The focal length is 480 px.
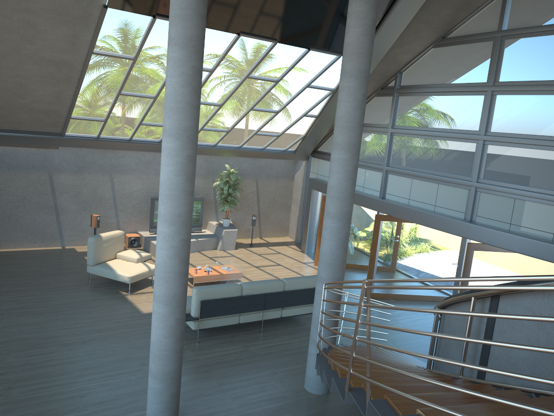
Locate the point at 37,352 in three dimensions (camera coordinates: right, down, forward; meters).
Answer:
(-3.61, 2.17, 7.23)

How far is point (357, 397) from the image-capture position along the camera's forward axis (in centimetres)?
314

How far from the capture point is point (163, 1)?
7420 millimetres

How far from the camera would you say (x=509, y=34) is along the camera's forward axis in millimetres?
8448

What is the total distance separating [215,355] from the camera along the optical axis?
769 centimetres

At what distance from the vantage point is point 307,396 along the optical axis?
6.76m

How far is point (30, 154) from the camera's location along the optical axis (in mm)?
11923

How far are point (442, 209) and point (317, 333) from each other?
4.49 metres

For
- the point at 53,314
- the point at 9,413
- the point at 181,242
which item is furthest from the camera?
the point at 53,314

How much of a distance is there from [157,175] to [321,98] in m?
5.27

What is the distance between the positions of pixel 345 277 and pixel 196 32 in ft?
29.0

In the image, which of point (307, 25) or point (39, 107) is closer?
point (307, 25)

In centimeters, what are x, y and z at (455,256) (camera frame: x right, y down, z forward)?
(416, 113, 1119)

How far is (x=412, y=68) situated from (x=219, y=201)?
7.05 m

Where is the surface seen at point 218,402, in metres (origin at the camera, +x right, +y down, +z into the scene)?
(-0.78, 2.59, 6.41)

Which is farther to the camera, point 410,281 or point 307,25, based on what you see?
point 307,25

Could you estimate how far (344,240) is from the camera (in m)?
6.49

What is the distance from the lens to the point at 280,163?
15.8 m

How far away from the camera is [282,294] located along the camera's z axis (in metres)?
8.76

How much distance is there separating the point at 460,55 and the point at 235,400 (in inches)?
297

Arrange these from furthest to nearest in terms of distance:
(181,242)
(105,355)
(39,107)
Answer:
(39,107) > (105,355) > (181,242)

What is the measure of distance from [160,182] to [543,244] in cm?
620

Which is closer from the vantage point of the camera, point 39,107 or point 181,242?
point 181,242
